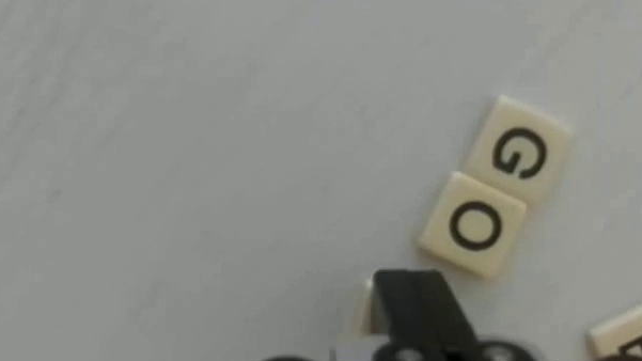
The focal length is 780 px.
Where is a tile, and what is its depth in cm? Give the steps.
Pixel: (474, 223)
Opposite edges: (434, 208), (512, 244)
Apparent size = √((512 − 434)² + (244 − 208)²) = 86 px
Physical size ≈ 2.0 cm
Depth = focal length × physical size ÷ apparent size = 780 × 2.0 ÷ 86 = 18.1 cm
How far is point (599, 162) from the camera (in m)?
0.176
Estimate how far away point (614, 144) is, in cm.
17.5
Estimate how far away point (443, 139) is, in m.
0.173
